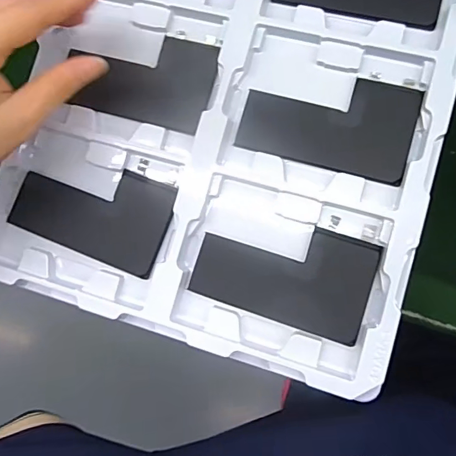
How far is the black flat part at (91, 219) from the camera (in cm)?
29.5
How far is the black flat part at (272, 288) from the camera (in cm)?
27.3
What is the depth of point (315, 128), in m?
0.276
